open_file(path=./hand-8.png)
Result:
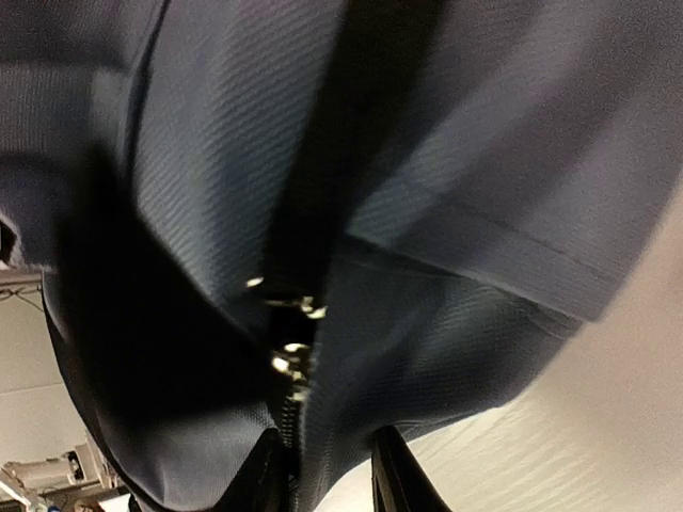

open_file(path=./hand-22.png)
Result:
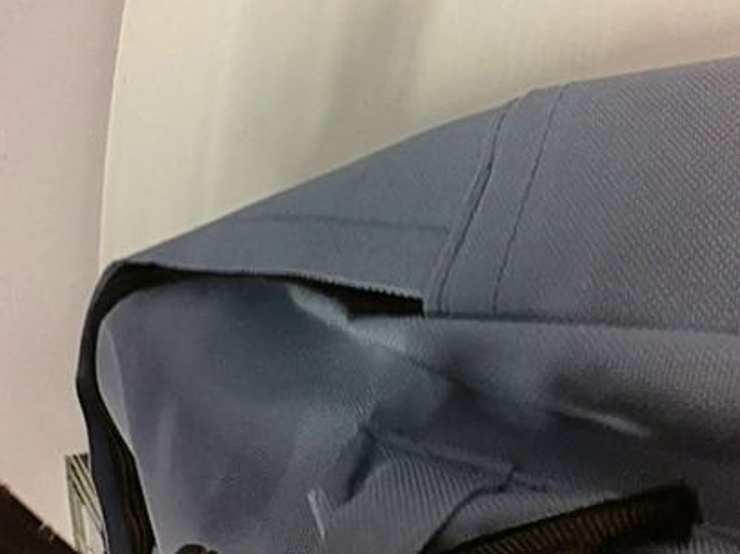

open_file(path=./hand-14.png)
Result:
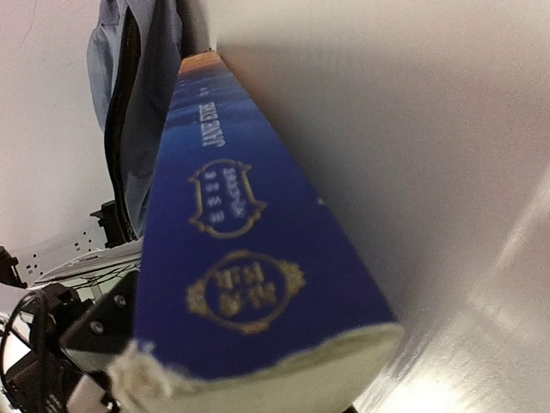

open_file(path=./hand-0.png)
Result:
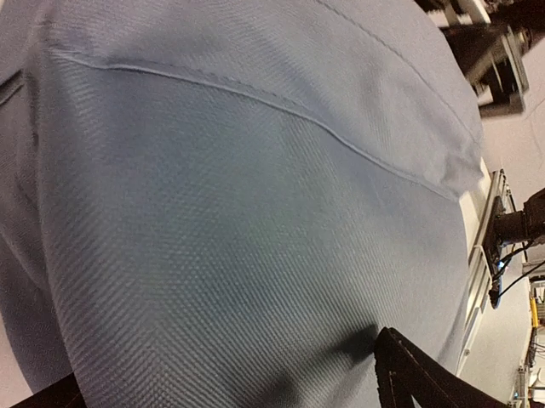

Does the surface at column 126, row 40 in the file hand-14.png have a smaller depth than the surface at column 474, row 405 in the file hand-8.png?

no

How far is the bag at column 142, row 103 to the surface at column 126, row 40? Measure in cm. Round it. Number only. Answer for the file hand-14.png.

6

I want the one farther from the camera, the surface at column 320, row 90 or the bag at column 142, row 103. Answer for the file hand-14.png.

bag at column 142, row 103

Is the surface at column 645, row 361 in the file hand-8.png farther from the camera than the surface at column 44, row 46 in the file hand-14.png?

no

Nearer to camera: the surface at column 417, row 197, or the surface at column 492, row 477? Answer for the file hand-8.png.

surface at column 417, row 197

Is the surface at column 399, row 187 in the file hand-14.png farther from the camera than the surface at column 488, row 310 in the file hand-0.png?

no

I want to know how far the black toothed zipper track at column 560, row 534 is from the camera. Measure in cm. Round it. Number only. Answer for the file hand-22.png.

9

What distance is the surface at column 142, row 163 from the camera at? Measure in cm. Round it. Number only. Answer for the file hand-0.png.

7

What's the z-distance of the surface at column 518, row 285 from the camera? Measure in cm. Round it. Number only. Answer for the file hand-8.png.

10

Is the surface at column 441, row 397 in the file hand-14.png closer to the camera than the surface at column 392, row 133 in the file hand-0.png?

yes

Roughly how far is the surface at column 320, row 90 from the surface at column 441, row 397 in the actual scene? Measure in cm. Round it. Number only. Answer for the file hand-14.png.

13

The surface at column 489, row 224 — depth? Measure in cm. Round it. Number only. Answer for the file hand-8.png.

9

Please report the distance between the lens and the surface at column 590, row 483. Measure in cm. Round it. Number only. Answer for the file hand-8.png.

9

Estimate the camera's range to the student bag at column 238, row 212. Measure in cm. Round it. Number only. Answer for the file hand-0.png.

8

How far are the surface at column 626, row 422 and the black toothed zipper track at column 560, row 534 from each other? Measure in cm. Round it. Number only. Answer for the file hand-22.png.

2

